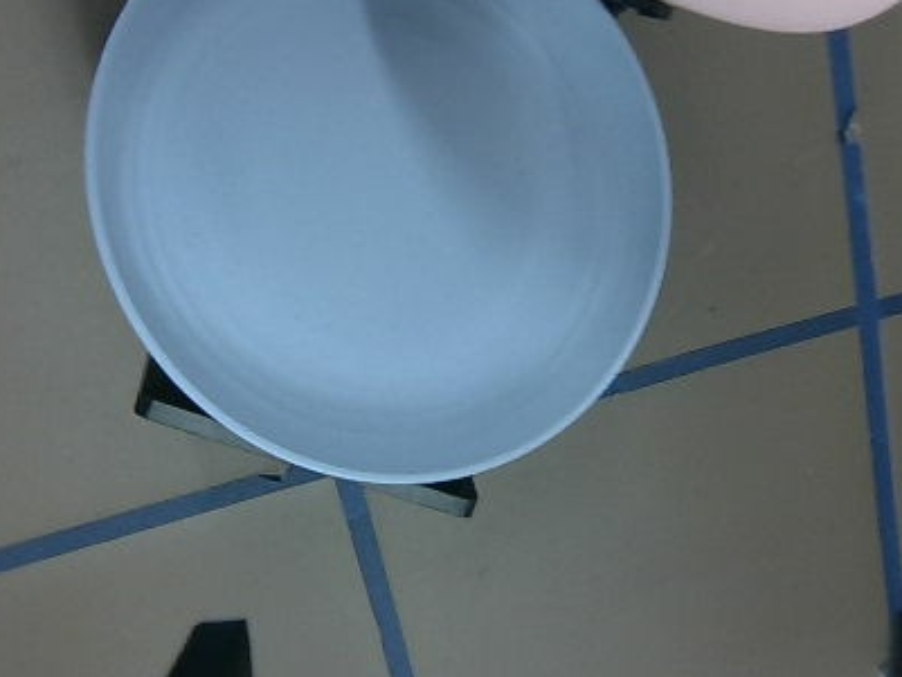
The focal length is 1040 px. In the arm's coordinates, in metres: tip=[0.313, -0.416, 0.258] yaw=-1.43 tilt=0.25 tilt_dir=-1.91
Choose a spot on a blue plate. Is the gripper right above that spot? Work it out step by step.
Blue plate: pixel (379, 210)
Spot straight below the gripper: (378, 292)
Gap right in the image ≈ 0.002 m
Gap up in the image ≈ 0.029 m
Image right, in the arm's axes = (cos(yaw), sin(yaw)) = (cos(-1.43), sin(-1.43)) = (0.140, -0.990)
Image up, in the arm's axes = (-sin(yaw), cos(yaw)) = (0.990, 0.140)
Move = gap right * image right + gap up * image up = 0.002 * (0.140, -0.990) + 0.029 * (0.990, 0.140) = (0.029, 0.002) m
Target = tip + move = (0.313, -0.416) + (0.029, 0.002) = (0.342, -0.414) m
Length of the move = sqrt(0.029^2 + 0.002^2) = 0.029 m
Lined up (within 0.02 m)? 0.029 >= 0.02, so no
